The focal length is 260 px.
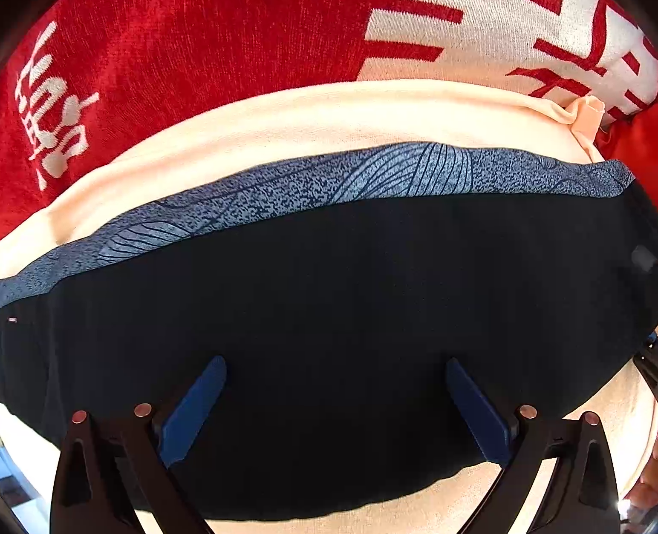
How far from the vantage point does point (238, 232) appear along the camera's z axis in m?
0.141

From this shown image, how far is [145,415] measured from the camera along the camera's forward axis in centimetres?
6.1

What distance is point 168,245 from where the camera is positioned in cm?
14.3

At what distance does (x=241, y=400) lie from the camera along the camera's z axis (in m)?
0.111

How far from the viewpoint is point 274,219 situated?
0.143m

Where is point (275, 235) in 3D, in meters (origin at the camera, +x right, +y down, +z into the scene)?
(-0.029, -0.017, 0.139)

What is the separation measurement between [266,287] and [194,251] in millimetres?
52

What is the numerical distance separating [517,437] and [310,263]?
117mm

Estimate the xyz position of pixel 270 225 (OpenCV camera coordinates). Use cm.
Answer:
(-3.2, -2.3, 14.1)

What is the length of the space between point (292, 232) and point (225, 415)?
0.102 meters

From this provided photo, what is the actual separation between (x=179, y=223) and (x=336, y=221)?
0.096 meters

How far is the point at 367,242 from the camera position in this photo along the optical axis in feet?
0.436

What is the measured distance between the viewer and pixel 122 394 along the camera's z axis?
11.4 centimetres

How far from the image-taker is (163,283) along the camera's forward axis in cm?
13.5

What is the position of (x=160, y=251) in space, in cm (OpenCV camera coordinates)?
(-10.7, -1.1, 14.2)

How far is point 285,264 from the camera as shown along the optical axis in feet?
0.433
